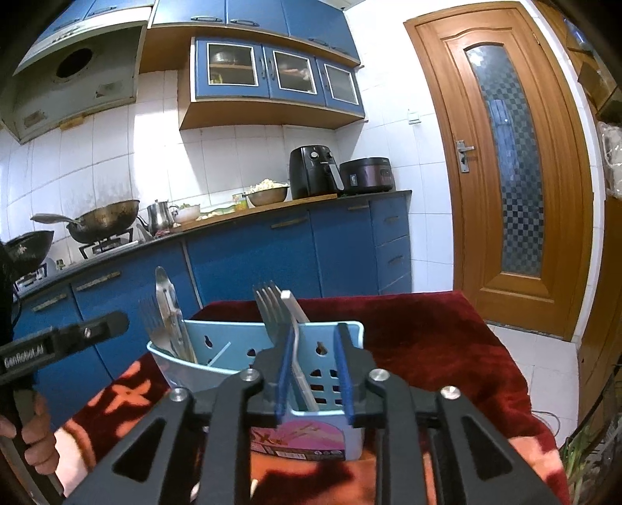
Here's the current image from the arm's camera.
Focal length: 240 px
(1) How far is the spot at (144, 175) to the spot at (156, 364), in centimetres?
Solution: 96.2 cm.
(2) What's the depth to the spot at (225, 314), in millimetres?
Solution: 480 mm.
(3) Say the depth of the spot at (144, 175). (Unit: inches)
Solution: 33.6 in.
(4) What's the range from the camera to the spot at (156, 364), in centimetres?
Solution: 31.7 cm.
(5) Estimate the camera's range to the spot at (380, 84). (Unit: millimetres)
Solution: 1130 mm.
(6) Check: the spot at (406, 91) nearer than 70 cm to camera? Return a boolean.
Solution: False
